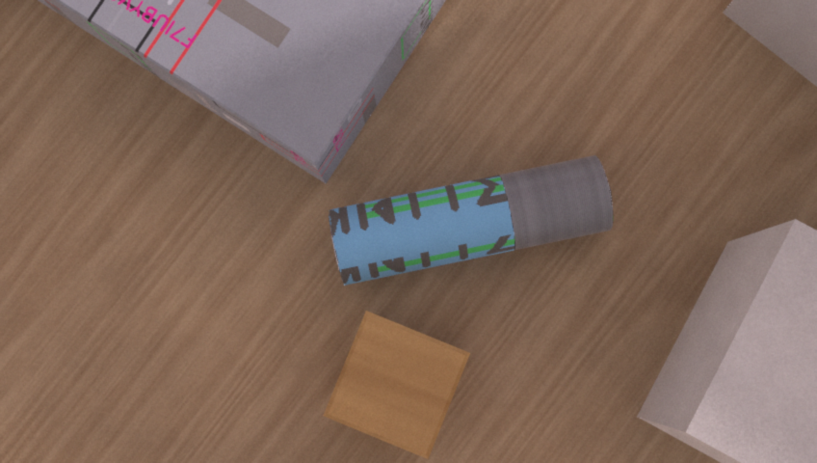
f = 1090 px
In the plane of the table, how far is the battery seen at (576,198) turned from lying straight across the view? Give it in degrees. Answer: 12°
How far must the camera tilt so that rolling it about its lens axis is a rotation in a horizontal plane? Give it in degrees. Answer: 6°
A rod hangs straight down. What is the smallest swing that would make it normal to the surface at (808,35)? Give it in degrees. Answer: 90°
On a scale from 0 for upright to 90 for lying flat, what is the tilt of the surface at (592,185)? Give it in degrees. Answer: 82°
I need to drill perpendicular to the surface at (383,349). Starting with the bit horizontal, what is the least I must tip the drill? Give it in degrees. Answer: 90°
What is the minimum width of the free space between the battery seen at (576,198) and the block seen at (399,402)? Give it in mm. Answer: 7 mm
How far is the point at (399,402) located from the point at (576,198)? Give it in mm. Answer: 62 mm
